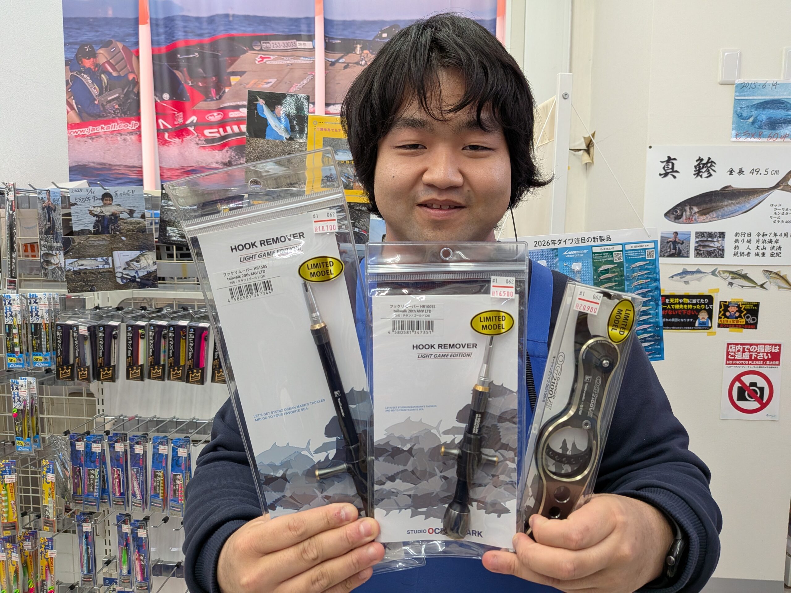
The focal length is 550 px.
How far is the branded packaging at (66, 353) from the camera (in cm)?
110.0
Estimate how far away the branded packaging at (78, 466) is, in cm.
115.0
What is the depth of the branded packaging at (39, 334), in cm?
111.5
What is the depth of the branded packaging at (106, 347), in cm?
113.0
